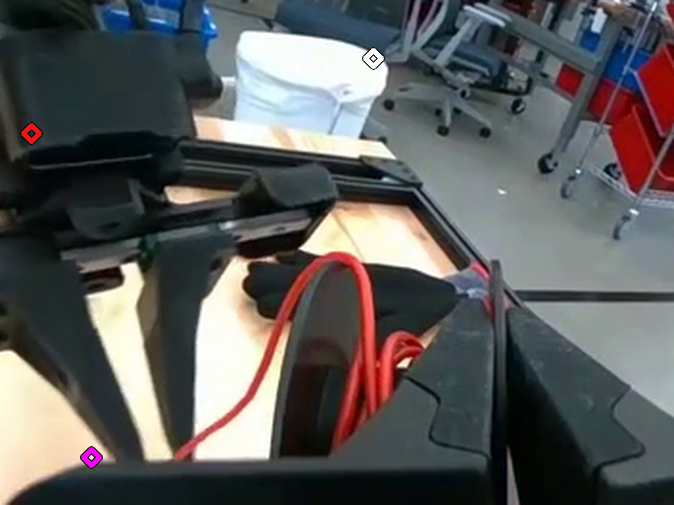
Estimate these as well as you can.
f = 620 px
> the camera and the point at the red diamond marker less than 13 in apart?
yes
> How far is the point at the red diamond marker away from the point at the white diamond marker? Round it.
It's about 70 in.
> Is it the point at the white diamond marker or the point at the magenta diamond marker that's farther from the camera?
The point at the white diamond marker is further away.
